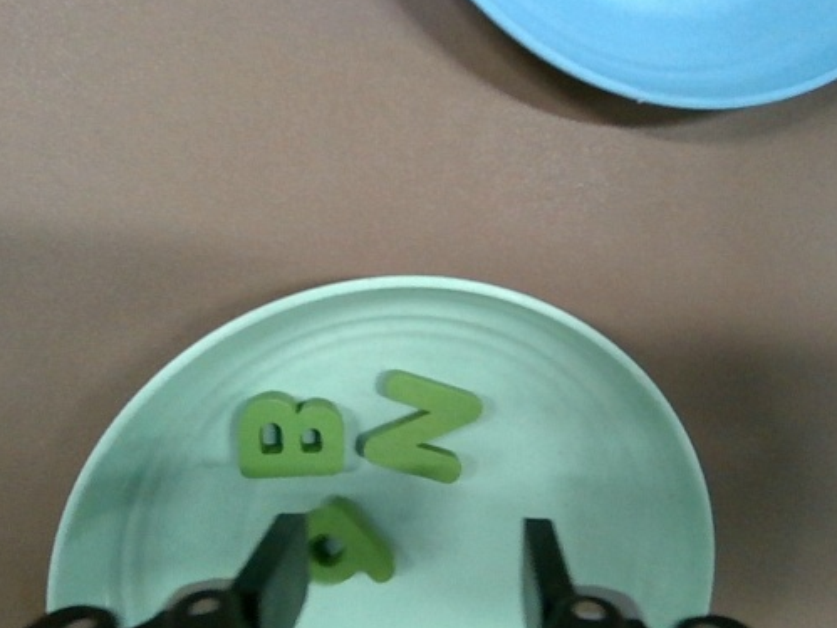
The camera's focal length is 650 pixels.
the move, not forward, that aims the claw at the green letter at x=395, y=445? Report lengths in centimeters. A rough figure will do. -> Left 1 centimeter; up 2 centimeters
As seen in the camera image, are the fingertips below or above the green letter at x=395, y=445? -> Below
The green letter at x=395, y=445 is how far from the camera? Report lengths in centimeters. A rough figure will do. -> 19 centimeters
